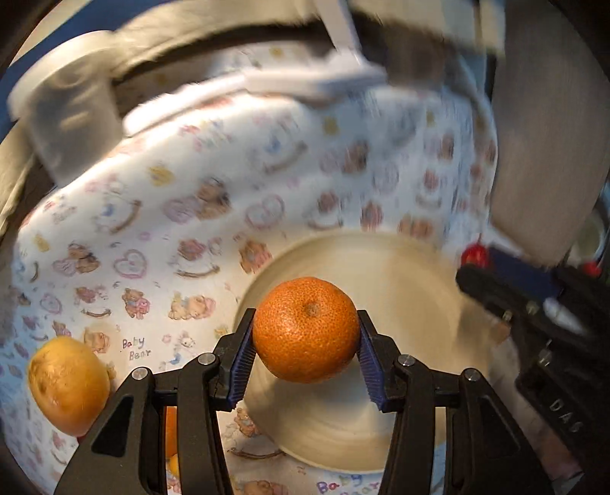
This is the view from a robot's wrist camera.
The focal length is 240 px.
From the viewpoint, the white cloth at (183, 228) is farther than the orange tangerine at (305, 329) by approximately 8.4 centimetres.
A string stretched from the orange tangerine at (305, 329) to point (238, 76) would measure 20.8 centimetres.
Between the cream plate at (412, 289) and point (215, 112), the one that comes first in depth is point (215, 112).
